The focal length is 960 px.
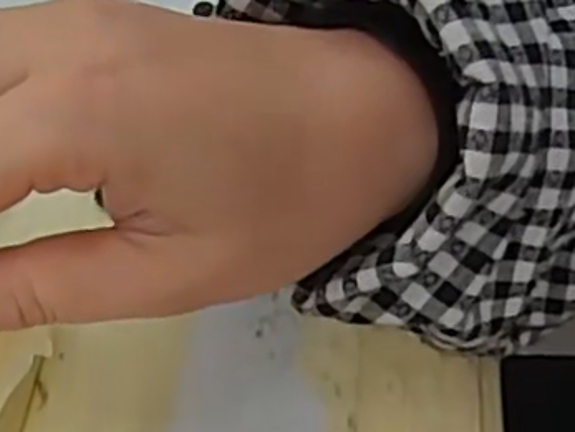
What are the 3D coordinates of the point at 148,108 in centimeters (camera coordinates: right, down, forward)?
(-2.7, -2.1, 18.2)

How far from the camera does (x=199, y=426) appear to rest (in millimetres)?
265

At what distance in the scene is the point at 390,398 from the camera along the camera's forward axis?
276 millimetres

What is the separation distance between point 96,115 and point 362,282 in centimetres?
7.4

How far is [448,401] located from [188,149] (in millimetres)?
126

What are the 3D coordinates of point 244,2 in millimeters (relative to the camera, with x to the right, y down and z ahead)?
(-11, -56, 250)

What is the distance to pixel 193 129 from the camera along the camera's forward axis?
0.609 ft

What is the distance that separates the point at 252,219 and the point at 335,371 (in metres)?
0.09

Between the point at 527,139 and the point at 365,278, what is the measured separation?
0.04 m

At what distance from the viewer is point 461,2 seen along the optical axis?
0.665 feet

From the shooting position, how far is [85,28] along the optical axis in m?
0.19

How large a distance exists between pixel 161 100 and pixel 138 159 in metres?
0.01

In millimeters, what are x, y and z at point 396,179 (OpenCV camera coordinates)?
(23, -8, 213)

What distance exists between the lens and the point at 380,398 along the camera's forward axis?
0.905ft

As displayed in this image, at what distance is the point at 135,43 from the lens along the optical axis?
189 mm

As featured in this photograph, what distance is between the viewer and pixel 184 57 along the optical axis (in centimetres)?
19.3

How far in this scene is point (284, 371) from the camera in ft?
0.90

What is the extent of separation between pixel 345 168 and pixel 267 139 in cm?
2.0
